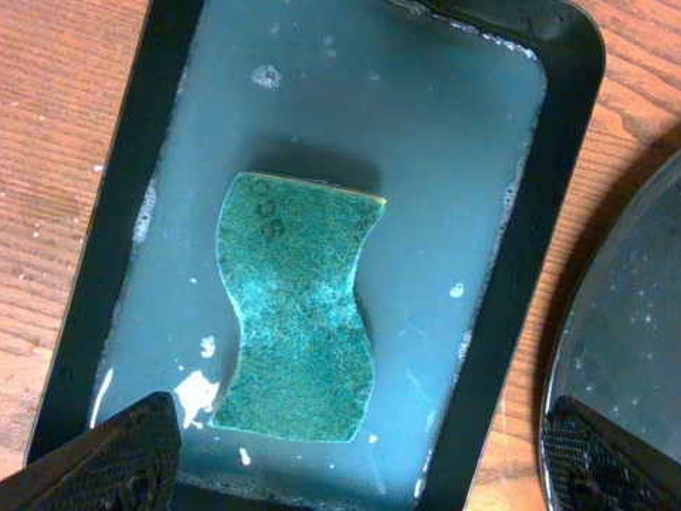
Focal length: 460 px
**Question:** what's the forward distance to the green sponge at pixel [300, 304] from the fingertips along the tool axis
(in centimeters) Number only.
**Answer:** 10.2

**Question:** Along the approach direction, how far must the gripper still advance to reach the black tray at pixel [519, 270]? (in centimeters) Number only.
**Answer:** 13.3

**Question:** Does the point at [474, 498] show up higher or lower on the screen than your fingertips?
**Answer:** lower

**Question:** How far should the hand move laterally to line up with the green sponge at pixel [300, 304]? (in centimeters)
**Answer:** left: 2.7

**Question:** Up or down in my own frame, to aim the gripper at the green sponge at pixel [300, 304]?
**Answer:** down

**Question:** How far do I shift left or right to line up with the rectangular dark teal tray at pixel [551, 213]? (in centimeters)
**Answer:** right: 9.1

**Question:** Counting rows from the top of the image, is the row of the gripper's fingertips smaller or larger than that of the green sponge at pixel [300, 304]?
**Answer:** larger

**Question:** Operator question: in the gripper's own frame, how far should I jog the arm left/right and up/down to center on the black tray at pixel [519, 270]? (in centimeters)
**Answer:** right: 7.9, down: 3.5

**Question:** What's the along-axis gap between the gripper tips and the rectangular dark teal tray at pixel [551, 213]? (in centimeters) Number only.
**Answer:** 13.7

